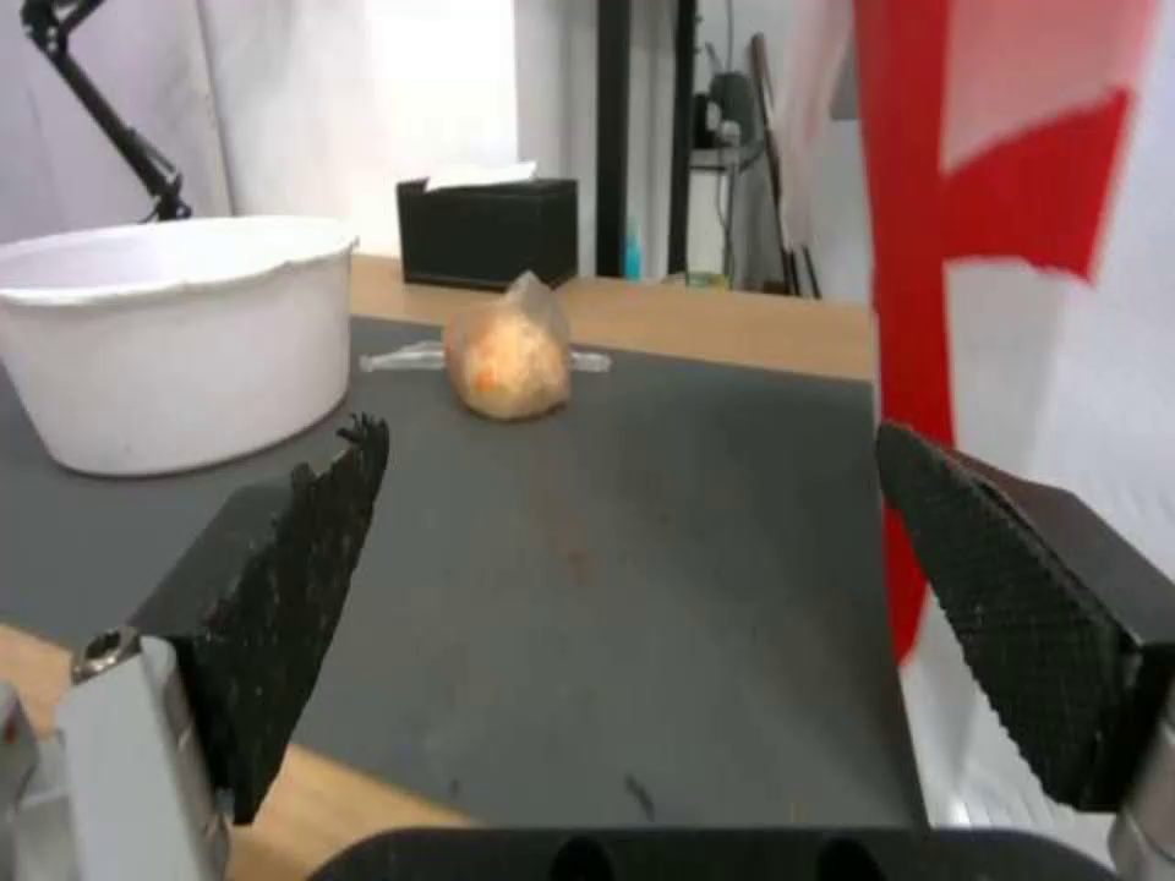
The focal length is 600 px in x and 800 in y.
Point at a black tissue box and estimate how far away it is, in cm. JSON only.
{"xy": [466, 236], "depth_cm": 73.4}
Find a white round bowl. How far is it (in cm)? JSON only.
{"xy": [169, 346], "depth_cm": 34.0}
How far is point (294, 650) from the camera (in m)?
0.09
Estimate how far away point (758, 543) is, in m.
0.32
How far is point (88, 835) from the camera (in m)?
0.06
